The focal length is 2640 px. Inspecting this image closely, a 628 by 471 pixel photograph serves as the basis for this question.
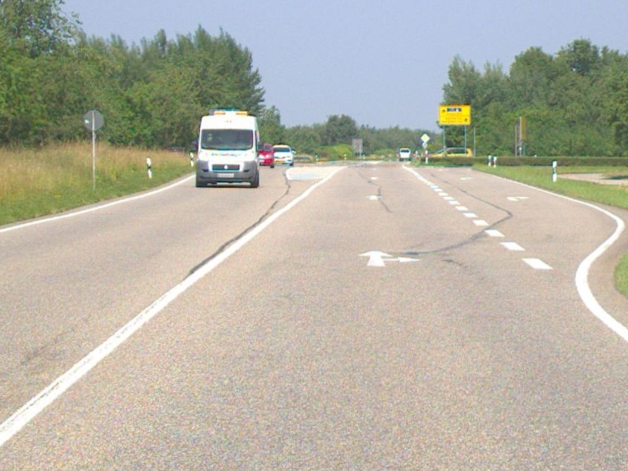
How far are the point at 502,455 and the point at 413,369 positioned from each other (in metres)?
4.79

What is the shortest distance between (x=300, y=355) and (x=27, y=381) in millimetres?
2955

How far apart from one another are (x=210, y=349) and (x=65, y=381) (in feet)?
8.40

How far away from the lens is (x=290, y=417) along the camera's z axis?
14701 millimetres

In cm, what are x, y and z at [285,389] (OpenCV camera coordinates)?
(-17, 94, 1635)

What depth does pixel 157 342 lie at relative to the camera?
19.7 m

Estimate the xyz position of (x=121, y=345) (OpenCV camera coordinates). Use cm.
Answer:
(-142, 80, 1950)

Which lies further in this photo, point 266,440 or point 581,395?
point 581,395

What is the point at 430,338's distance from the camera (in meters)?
20.7

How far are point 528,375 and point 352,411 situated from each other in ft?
8.73

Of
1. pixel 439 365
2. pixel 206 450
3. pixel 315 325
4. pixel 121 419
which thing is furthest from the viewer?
pixel 315 325

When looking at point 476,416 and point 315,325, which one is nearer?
point 476,416

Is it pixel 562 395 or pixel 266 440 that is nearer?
pixel 266 440

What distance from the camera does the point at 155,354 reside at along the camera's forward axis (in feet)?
61.5

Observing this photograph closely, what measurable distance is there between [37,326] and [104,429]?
7389mm

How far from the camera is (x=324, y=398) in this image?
15752mm

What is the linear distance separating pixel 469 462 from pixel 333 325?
930 cm

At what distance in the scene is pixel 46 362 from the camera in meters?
17.9

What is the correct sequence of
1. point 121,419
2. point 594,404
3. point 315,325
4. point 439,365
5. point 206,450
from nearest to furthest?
1. point 206,450
2. point 121,419
3. point 594,404
4. point 439,365
5. point 315,325

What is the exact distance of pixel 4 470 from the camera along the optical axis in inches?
480

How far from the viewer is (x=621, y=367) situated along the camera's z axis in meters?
18.3

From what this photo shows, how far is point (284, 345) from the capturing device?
64.1 feet

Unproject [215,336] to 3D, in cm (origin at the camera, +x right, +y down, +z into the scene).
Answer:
(-77, 78, 2045)
